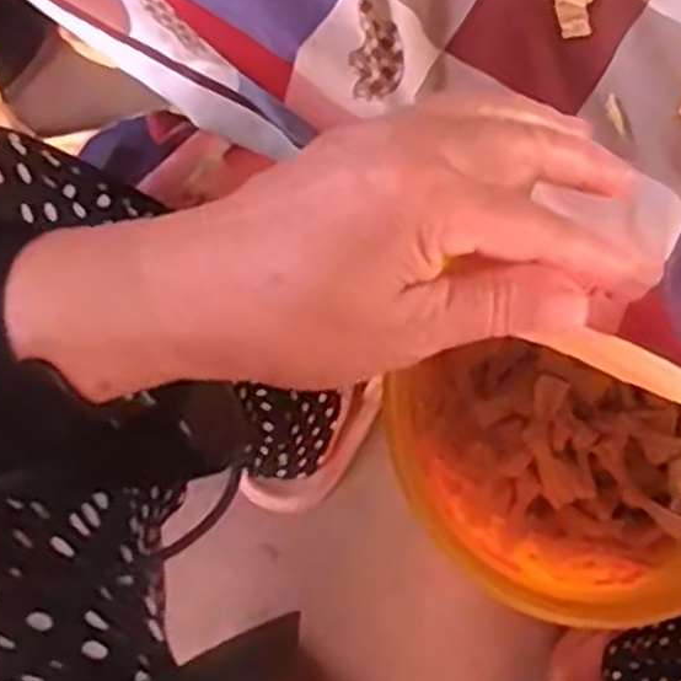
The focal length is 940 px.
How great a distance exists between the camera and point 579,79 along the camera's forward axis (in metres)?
0.421

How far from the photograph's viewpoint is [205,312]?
25.3cm

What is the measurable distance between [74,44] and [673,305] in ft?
2.135

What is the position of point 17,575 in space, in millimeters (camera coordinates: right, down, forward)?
(-120, 88, 404)

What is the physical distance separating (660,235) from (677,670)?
35.2cm

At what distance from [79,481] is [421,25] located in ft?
0.818

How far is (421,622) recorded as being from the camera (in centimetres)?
78.5

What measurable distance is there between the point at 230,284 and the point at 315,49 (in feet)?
0.752

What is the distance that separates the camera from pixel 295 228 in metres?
0.253

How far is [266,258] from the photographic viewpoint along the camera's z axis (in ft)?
0.833

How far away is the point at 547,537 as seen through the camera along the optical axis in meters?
0.650

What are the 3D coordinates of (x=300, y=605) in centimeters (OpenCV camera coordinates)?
(-2.6, 20.7, 79.4)

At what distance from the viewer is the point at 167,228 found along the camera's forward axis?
272mm

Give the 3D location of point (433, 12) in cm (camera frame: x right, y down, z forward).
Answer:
(4.4, -15.8, 43.9)

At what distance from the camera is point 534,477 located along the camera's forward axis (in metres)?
0.649

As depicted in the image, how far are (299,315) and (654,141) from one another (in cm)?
23.1

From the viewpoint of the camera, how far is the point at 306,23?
455mm
